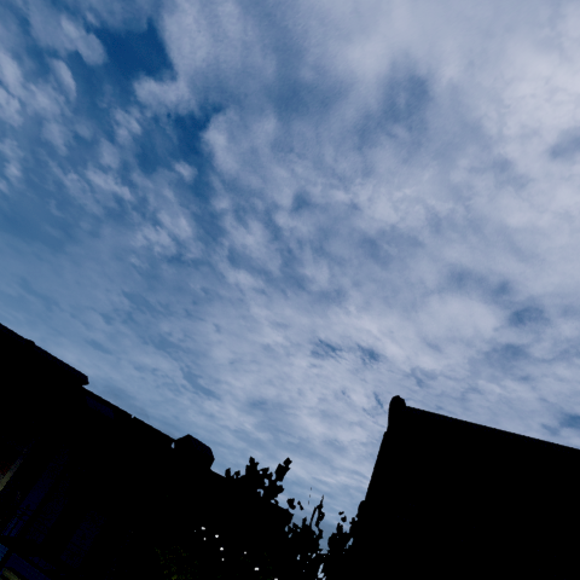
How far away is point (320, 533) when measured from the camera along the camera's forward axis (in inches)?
293

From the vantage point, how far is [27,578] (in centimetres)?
1174

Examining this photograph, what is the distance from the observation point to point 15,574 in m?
11.7

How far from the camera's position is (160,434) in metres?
20.2

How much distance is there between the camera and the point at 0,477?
14.6 meters
